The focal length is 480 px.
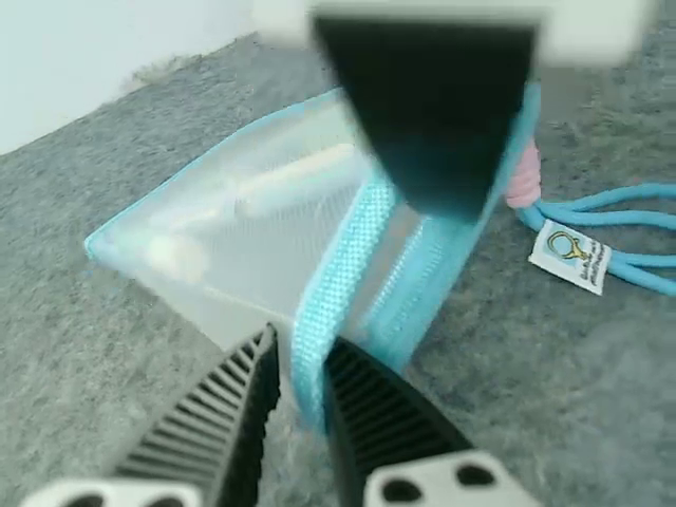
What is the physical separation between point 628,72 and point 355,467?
0.782ft

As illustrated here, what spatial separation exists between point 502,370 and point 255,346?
3.88 inches

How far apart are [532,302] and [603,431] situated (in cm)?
4.8

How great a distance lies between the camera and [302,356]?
0.107 m

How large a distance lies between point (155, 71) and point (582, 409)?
1.221ft

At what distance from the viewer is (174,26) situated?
377mm

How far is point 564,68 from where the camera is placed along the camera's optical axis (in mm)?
242

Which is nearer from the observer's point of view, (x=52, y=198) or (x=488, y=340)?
(x=488, y=340)

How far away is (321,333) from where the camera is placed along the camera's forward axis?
106mm

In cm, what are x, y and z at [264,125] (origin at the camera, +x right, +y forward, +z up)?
(-4.3, 28.8, 7.9)

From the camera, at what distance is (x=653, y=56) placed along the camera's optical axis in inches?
9.08

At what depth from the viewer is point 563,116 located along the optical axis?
0.739 ft

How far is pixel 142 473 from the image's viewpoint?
0.248 feet

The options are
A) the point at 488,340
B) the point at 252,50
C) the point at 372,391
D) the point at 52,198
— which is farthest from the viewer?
the point at 252,50

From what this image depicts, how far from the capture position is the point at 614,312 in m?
0.171

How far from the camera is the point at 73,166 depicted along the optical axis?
1.057 ft

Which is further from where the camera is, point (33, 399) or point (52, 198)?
point (52, 198)

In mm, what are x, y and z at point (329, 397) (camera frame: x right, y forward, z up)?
(-1, 98, -29)

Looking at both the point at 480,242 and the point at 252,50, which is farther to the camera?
the point at 252,50

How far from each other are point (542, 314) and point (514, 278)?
17 millimetres

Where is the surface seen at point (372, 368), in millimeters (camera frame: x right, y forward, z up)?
(8, 103, -24)

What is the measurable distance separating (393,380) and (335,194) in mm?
132

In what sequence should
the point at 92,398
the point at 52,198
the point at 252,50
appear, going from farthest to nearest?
1. the point at 252,50
2. the point at 52,198
3. the point at 92,398
